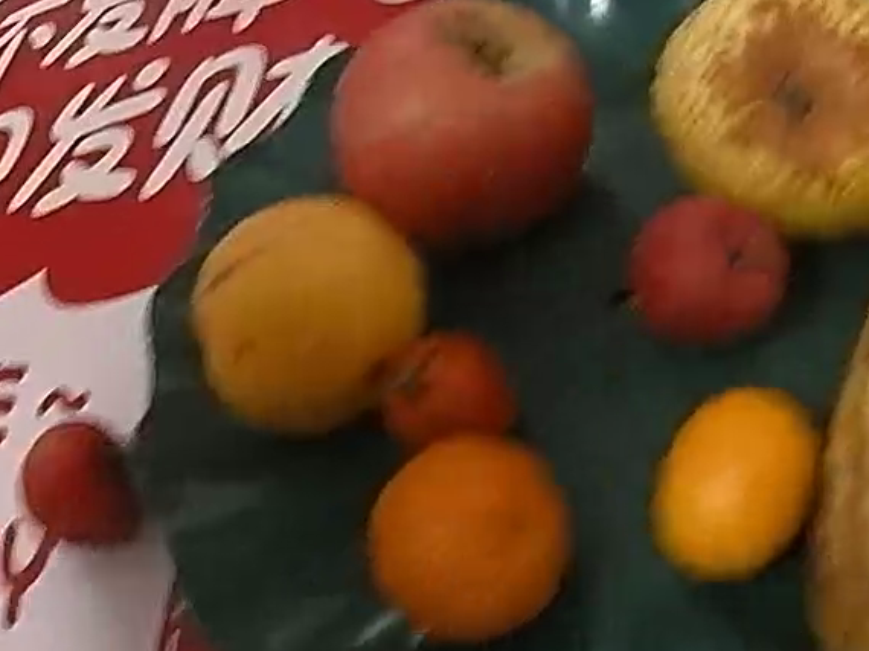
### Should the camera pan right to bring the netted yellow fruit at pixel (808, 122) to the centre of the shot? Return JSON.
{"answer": "yes"}

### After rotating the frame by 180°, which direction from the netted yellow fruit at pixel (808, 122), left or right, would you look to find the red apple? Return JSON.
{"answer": "right"}

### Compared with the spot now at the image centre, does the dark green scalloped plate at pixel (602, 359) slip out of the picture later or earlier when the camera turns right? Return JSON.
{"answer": "later"}

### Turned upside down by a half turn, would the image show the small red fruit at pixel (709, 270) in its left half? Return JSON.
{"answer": "yes"}

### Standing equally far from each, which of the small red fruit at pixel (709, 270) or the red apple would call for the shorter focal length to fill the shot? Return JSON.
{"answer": "the red apple"}

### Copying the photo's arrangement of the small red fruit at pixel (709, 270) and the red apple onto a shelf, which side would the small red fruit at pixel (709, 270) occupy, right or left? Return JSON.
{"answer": "right"}

